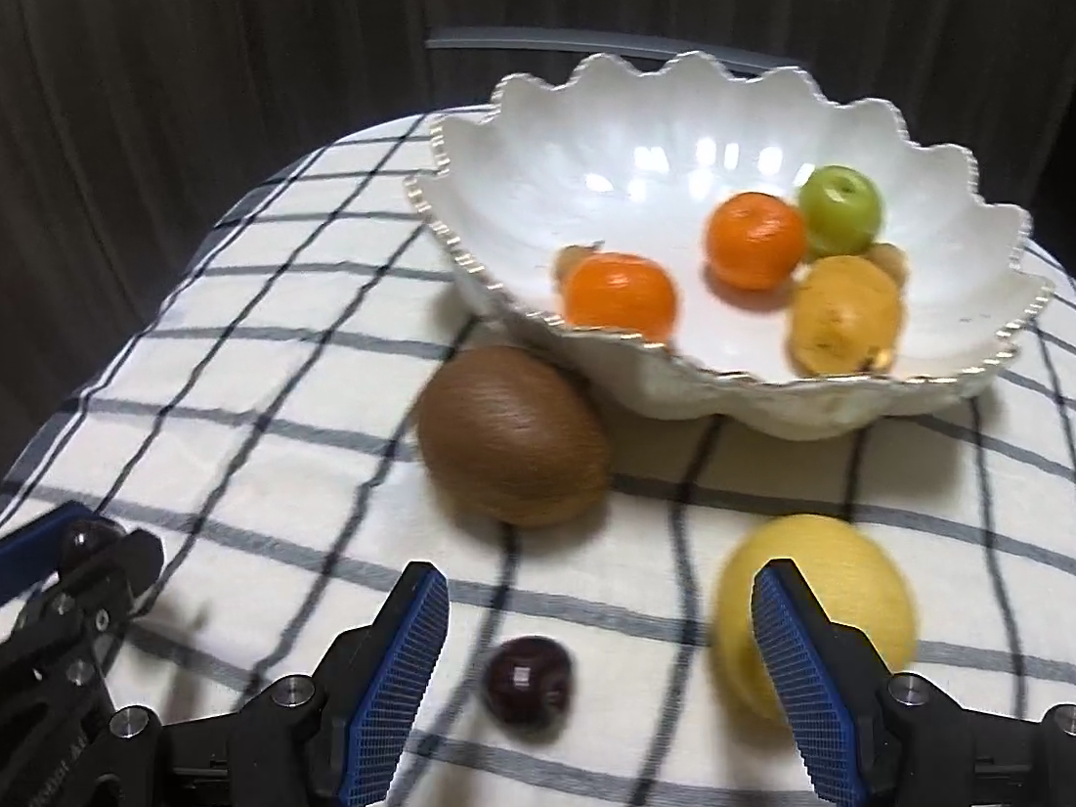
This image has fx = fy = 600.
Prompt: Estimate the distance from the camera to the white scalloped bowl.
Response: Approximately 332 mm

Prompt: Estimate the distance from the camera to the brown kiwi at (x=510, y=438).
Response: Approximately 172 mm

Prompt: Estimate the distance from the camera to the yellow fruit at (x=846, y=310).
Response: Approximately 217 mm

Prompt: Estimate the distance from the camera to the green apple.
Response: Approximately 263 mm

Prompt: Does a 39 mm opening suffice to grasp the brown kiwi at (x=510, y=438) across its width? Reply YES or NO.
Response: NO

